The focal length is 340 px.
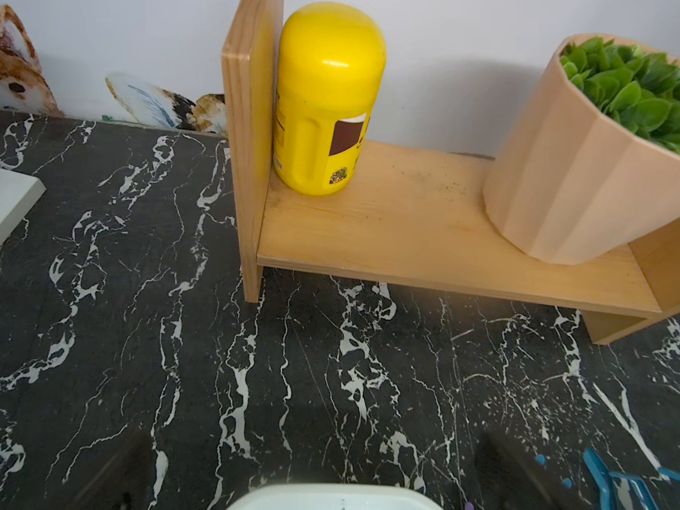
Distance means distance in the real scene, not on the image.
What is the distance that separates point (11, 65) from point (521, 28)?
0.561m

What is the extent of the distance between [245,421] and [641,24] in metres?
0.538

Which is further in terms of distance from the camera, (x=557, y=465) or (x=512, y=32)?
(x=512, y=32)

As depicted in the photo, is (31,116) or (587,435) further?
(31,116)

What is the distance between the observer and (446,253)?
11.17 inches

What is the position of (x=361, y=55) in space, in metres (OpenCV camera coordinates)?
(0.012, -0.114, 0.210)

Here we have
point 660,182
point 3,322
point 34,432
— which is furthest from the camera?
point 3,322

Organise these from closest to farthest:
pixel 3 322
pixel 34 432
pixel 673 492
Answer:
pixel 34 432 → pixel 3 322 → pixel 673 492

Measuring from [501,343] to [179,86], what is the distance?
437 millimetres

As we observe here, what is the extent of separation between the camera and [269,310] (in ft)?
1.023

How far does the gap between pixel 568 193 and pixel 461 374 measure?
0.165 meters

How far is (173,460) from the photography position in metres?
0.240

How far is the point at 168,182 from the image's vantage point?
36.2 centimetres

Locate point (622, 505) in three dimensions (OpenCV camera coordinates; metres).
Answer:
(0.220, 0.183, 0.287)

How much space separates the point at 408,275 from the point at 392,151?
12.9 centimetres

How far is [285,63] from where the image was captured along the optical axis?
0.711 feet

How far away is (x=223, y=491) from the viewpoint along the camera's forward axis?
0.780 ft

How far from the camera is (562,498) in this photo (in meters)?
0.069

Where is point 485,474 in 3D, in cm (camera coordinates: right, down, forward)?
(4.0, 5.7, 9.8)

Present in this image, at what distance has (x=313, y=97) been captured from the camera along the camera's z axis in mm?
220

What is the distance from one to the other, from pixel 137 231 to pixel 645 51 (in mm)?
437

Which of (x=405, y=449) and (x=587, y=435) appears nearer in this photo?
(x=405, y=449)

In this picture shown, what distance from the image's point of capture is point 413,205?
0.305 meters
